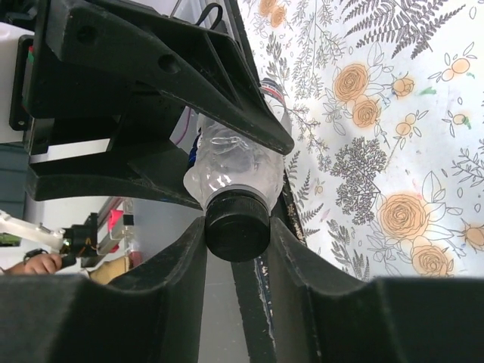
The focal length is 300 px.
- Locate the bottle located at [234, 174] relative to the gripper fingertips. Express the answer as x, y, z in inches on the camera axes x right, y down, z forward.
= (-0.1, -1.0, -0.1)
